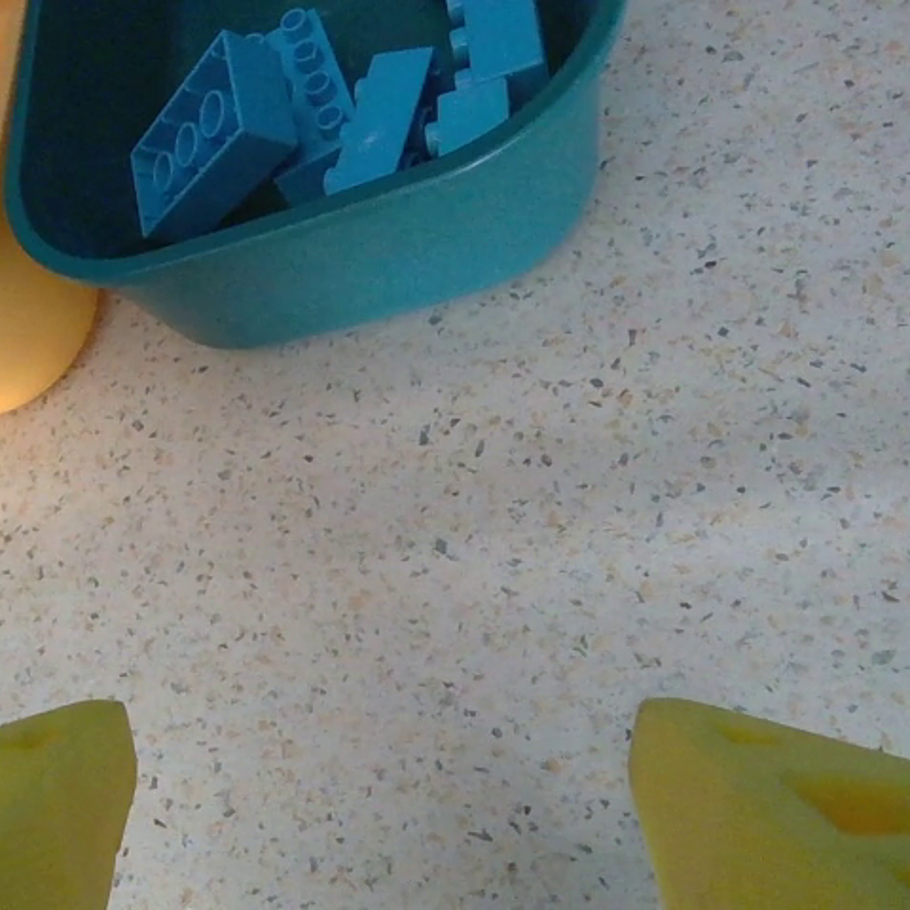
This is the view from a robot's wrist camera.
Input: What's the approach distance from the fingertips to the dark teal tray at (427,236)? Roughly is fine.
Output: 0.11 metres
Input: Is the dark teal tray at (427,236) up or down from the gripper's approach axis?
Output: up
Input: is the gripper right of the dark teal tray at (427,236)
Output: no
